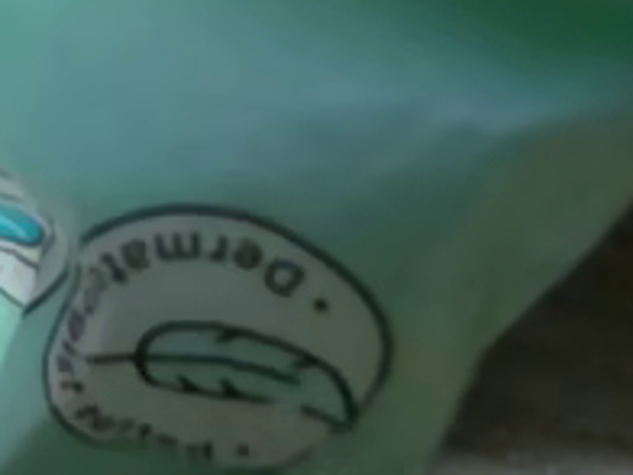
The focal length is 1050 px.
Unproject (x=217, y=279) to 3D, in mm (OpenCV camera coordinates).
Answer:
(-6, 2, 63)

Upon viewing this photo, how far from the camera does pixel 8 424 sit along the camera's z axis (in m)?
0.07

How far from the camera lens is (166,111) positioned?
63mm

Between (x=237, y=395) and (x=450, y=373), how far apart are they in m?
0.01

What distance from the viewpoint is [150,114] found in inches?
2.48

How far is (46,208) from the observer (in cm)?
6.7

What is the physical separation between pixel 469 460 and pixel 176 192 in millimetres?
40

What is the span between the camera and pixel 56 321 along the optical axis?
66mm

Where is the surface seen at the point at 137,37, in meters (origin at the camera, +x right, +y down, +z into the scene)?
(-0.011, -0.012, 0.063)

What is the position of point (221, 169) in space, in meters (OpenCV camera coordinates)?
(-0.006, -0.004, 0.062)

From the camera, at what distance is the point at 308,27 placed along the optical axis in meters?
0.06

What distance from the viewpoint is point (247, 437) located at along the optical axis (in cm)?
6.7

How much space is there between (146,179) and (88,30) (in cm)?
1.0

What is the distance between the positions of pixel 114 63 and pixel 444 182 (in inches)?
0.81

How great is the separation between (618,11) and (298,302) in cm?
2.3

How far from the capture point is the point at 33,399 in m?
0.07

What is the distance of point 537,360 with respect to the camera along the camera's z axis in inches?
3.27
